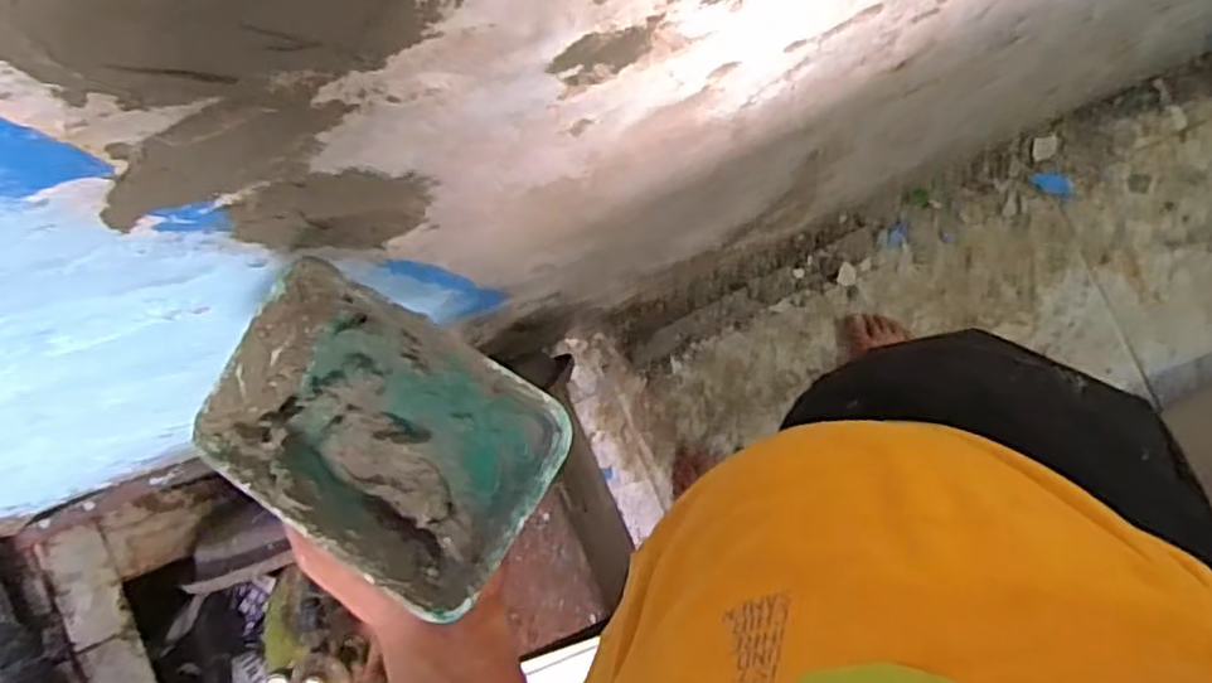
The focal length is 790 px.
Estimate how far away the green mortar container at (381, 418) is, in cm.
38.9
